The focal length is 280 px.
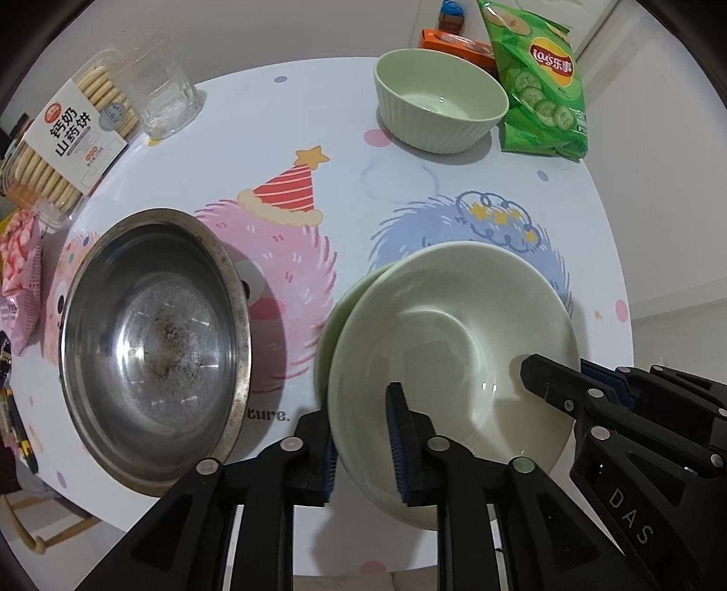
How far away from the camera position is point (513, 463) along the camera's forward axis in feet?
0.207

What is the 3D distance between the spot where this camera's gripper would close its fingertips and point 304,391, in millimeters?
62

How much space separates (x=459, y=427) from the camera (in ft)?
0.452

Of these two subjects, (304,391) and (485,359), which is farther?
(304,391)

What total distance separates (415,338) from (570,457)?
0.658ft

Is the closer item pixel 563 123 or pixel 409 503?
pixel 409 503

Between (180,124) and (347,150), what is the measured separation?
201mm

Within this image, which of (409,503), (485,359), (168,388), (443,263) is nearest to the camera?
(409,503)

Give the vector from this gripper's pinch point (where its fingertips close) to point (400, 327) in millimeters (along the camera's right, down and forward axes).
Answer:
(17, -31, 5)

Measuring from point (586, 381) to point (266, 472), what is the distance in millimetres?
120

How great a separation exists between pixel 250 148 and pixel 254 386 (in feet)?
0.665

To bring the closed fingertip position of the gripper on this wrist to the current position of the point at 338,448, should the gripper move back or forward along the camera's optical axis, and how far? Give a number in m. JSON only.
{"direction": "back", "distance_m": 0.049}

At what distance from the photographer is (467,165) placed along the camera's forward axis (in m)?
0.210

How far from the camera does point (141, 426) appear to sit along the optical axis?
0.153m

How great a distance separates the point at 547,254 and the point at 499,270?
5.68 inches

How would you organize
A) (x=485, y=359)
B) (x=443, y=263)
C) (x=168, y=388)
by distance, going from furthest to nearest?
1. (x=168, y=388)
2. (x=485, y=359)
3. (x=443, y=263)

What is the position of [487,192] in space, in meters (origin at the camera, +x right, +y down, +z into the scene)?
(0.105, -0.109, 0.207)

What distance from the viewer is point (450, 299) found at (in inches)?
5.25

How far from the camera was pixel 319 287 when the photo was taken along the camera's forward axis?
7.37 inches

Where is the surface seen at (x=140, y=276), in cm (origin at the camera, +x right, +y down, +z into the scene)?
(-17.2, -3.3, 16.1)

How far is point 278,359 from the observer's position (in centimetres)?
17.9

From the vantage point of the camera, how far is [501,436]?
125 millimetres

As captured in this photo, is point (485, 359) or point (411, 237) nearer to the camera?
point (485, 359)

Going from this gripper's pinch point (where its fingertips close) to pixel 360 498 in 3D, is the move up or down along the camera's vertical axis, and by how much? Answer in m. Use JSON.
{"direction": "down", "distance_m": 0.091}

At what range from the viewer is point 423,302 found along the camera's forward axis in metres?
0.134

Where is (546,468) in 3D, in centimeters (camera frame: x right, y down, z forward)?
(8.1, 6.7, 9.4)

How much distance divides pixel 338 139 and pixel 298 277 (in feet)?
0.429
